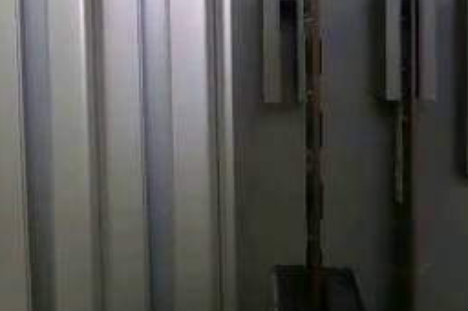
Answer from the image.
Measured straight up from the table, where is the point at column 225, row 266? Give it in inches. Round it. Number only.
0

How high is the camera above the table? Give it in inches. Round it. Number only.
9

